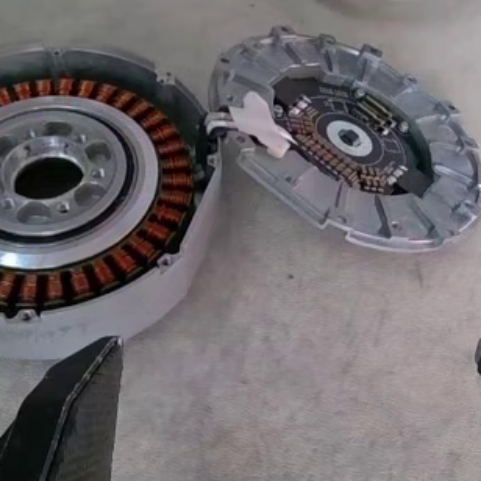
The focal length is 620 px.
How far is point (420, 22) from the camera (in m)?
0.25
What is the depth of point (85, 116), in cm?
17.1
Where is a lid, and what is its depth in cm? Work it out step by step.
Position in the image: (372, 158)
Endpoints: (229, 51), (469, 228)
Apparent size = sqrt((469 - 229)^2 + (228 - 51)^2) = 298 px
Actual size ≈ 8.9 cm
Distance from the camera = focal length * actual size / apparent size = 620 * 8.9 / 298 = 18.5 cm
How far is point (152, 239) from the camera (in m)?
0.15
